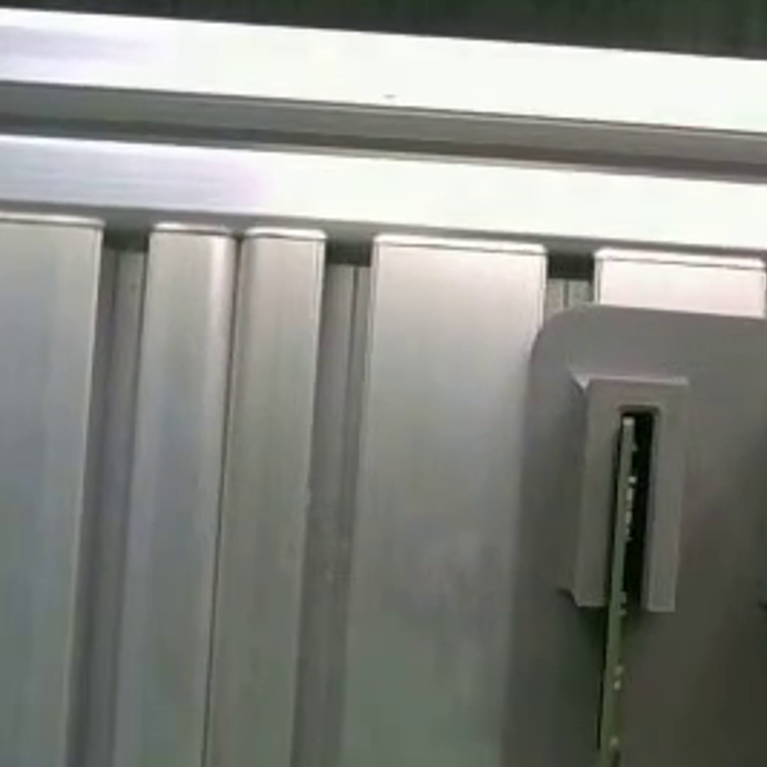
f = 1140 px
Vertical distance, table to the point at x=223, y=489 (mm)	0
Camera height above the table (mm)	203
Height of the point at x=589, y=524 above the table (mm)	23
